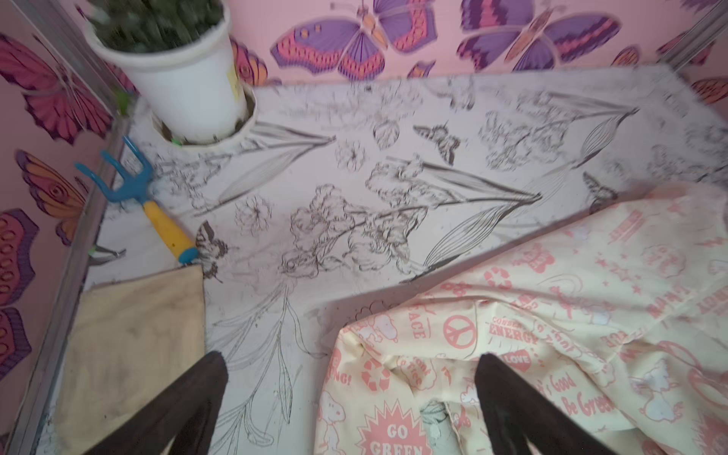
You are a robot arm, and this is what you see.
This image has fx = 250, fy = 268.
> Does the gap between the lens and the potted plant seen at (x=177, y=79) exceed 10 cm? (Y/N)
Y.
> Give the depth of the spot at (x=80, y=193) relative to the camera. Use centimeters.
40.0 cm.
> between the spot at (x=165, y=392) and the beige cloth seen at (x=130, y=334) which is further from camera
The beige cloth seen at (x=130, y=334).
> Say whether the spot at (x=246, y=310) sits closer to the lens than the spot at (x=537, y=87) does. (Y/N)
Y.
> What's the depth of the spot at (x=434, y=352) in this frame, in centimeters?
25.2 cm.
> Give the depth of the spot at (x=309, y=138) relative to the camera. Use centimeters.
43.0 cm.
